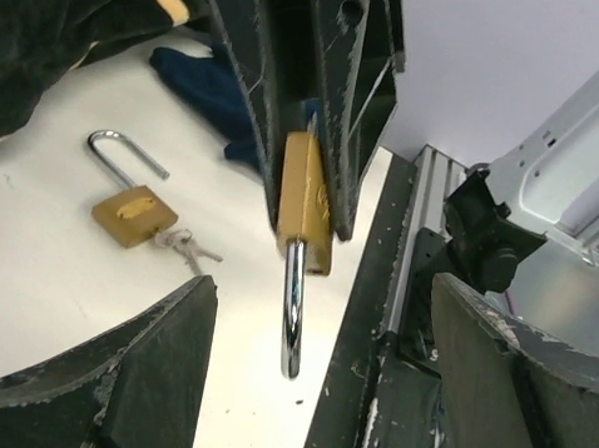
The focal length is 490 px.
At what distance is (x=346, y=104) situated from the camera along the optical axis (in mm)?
172

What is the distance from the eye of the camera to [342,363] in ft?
1.419

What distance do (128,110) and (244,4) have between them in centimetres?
40.4

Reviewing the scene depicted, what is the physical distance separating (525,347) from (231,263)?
1.251 feet

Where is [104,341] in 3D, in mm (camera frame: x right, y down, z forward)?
(-37, 22, 96)

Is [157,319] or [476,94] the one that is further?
[476,94]

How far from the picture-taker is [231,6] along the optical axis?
0.172 metres

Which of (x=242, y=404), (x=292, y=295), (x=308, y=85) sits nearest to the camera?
(x=292, y=295)

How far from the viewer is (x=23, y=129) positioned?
0.460 metres

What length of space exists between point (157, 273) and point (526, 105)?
55.9cm

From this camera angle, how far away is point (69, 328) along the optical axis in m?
0.355

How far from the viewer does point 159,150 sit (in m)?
0.513

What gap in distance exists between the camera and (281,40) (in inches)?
7.47

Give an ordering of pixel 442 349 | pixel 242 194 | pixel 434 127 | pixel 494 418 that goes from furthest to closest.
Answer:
pixel 434 127 → pixel 242 194 → pixel 442 349 → pixel 494 418

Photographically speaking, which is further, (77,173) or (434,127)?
(434,127)

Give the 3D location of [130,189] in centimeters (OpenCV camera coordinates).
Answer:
(-14.9, -3.1, 44.4)

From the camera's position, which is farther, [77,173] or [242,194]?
[242,194]

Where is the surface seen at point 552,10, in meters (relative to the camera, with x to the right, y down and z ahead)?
(0.321, -0.272, 0.596)

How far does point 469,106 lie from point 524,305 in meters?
0.302

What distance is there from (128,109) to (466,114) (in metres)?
0.470

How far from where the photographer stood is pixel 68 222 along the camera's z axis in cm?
41.3

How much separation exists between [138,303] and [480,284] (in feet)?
0.965

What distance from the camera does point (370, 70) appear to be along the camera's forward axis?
0.646 ft
